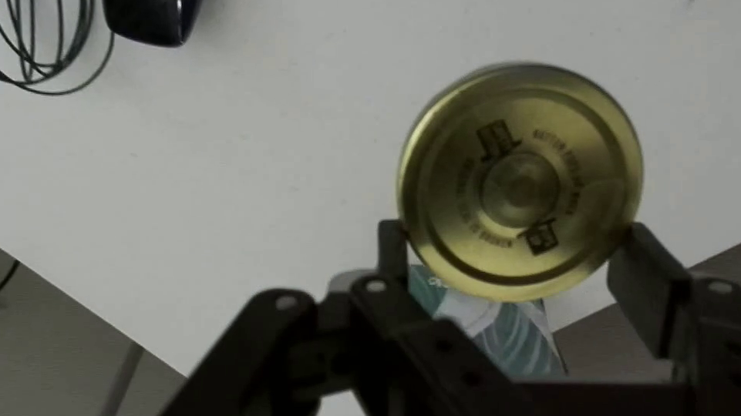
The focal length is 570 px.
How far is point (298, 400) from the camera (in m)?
0.11
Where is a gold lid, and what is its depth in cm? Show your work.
Location: (522, 172)
Edges: (402, 159), (637, 206)
Apparent size = √((637 − 402)² + (206 − 159)²) = 240 px
Physical size ≈ 6.6 cm
Depth = focal length × physical size / apparent size = 570 × 6.6 / 240 = 15.7 cm
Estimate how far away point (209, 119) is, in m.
0.35
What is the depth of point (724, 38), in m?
0.34
